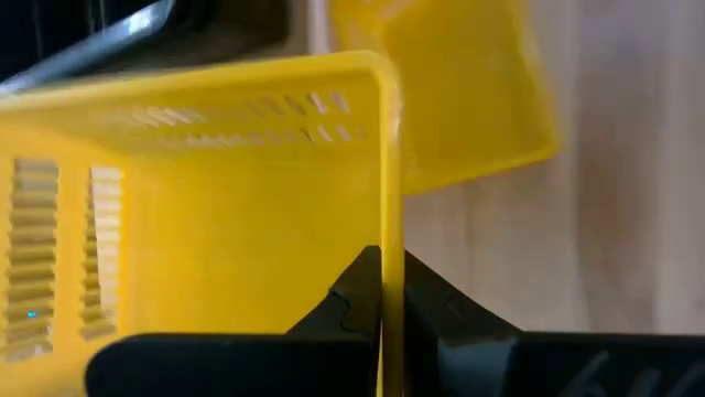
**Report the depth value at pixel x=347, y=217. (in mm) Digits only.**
153

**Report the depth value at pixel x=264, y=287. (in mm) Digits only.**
161

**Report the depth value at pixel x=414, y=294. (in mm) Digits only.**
72

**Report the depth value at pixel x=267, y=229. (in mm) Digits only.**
162

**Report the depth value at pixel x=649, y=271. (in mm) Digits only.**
222

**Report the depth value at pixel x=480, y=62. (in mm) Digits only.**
262

